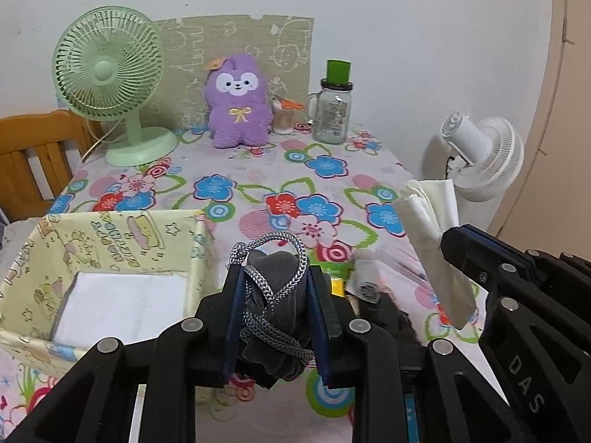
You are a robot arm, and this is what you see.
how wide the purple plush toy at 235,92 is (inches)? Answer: It measures about 4.8 inches.
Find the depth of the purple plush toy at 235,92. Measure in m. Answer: I'd estimate 0.554 meters.
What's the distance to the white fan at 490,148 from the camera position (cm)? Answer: Around 62.8 centimeters.
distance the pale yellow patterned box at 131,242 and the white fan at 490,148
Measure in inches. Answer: It's about 35.1 inches.
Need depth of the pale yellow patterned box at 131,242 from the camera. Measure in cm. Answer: Around 26.3 centimeters.
